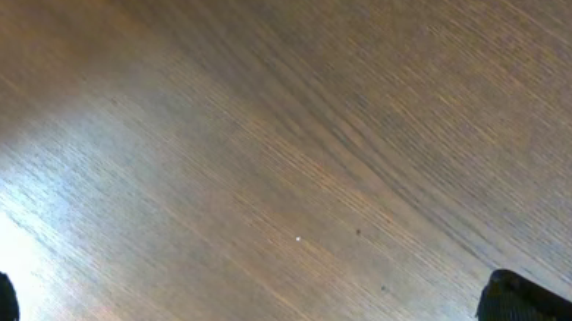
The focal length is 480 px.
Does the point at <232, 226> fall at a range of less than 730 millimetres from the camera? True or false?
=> true
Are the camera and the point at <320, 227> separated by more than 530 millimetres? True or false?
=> false
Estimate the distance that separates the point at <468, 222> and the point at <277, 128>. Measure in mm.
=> 122
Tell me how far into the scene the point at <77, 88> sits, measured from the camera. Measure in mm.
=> 314
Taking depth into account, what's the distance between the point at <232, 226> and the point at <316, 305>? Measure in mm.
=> 76
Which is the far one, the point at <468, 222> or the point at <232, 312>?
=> point at <232, 312>
